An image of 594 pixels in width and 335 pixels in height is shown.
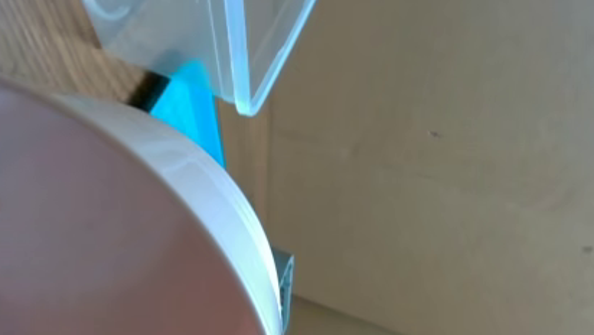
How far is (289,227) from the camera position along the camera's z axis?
0.99 metres

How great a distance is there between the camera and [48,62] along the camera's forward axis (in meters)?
0.24

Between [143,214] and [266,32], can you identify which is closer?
[143,214]

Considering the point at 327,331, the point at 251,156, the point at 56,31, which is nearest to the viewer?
the point at 56,31

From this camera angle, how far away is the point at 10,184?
0.403ft

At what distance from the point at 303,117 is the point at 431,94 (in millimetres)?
197

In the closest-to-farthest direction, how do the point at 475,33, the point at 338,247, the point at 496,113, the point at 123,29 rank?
the point at 123,29 < the point at 475,33 < the point at 496,113 < the point at 338,247

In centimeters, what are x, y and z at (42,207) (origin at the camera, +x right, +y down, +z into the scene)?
(-7.0, 1.1, 12.5)

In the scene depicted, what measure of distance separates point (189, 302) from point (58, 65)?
0.18m

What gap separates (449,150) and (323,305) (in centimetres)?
73.0

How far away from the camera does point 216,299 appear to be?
12.5cm

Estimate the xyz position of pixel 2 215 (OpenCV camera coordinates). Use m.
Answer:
(-0.082, 0.013, 0.126)

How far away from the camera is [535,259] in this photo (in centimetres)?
79.6

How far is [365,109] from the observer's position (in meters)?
0.66

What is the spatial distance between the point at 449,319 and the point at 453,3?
79.7 cm

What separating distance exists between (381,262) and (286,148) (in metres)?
0.35

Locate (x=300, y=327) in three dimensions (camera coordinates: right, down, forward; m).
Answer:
(0.009, 0.434, 1.253)

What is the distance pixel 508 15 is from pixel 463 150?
212mm

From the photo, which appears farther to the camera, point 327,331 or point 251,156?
point 327,331

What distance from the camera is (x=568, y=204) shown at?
0.67 meters

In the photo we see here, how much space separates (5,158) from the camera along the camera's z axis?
0.12 metres

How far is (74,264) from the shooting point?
131 mm

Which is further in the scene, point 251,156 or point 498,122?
point 251,156
